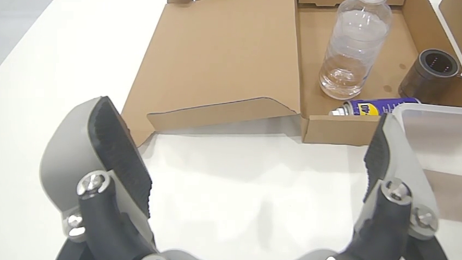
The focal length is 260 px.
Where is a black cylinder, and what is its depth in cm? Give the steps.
Pixel: (435, 68)
Edge pixels: (412, 66), (446, 89)
Apparent size = sqrt((446 - 412)^2 + (89 - 66)^2) = 41 px
Real size: about 5.2 cm
Distance from the camera = focal length * real size / apparent size = 260 * 5.2 / 41 = 33.0 cm
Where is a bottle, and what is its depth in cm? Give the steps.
Pixel: (363, 24)
Edge pixels: (334, 27), (383, 41)
Apparent size = sqrt((383 - 334)^2 + (41 - 27)^2) = 51 px
Real size: about 5.8 cm
Distance from the camera = focal length * real size / apparent size = 260 * 5.8 / 51 = 29.6 cm
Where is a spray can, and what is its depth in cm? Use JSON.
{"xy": [355, 106], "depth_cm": 33.4}
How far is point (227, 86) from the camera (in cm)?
37.0
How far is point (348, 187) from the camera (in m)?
0.32
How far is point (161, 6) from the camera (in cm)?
55.5
